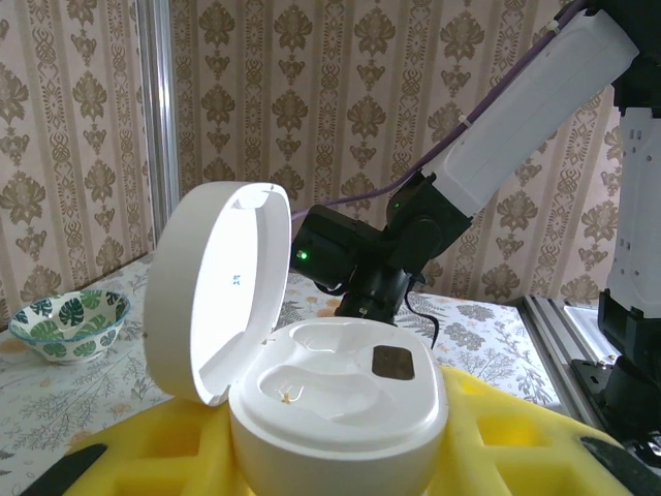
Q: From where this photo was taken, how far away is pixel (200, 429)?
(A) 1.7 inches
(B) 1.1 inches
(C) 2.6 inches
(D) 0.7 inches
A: (C) 2.6 inches
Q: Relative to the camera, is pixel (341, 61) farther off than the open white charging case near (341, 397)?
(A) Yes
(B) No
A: (A) Yes
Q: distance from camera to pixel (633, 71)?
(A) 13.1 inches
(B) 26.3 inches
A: (A) 13.1 inches
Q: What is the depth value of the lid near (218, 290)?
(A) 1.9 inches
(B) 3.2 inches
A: (B) 3.2 inches
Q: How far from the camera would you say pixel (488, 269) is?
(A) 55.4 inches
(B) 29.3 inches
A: (B) 29.3 inches
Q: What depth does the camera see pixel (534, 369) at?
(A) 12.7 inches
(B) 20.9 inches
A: (B) 20.9 inches
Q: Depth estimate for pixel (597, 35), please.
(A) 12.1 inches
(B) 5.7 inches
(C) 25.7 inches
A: (A) 12.1 inches
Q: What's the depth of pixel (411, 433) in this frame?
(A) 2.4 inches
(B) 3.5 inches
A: (A) 2.4 inches
